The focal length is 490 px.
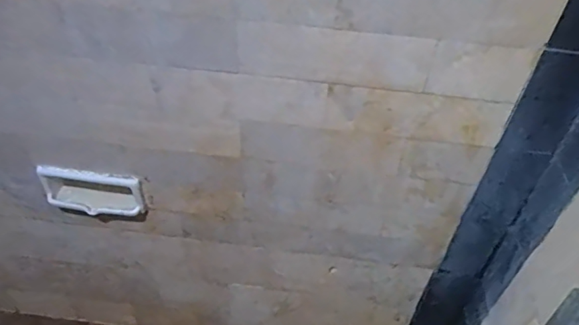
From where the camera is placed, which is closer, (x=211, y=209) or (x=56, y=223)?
(x=211, y=209)

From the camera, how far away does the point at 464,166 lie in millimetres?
884

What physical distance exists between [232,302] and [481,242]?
2.316 feet

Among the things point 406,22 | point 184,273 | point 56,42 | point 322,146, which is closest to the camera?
point 406,22

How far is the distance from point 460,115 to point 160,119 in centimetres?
52.7

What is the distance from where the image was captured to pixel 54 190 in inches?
40.86

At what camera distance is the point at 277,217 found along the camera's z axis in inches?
41.28

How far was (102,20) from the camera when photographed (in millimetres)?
749

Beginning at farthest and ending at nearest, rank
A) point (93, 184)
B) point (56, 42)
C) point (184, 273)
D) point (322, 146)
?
point (184, 273), point (93, 184), point (322, 146), point (56, 42)

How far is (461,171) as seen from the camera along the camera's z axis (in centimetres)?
89.5

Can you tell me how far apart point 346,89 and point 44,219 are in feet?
2.684

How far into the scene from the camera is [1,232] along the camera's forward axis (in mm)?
1227

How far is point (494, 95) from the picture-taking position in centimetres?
76.0

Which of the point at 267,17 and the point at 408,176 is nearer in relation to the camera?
the point at 267,17

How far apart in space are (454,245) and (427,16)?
55.3cm

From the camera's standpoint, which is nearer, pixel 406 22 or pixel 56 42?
pixel 406 22

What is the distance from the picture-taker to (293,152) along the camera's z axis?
0.914 metres

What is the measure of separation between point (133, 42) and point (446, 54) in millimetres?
488

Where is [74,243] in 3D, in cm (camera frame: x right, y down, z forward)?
(-54.6, 20.6, 123.1)

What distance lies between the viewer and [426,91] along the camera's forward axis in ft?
2.565

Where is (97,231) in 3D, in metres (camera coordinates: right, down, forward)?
(-0.468, 0.168, 1.186)

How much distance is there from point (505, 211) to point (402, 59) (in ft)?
1.357

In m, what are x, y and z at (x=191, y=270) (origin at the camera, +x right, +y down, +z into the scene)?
(-0.260, 0.288, 1.287)
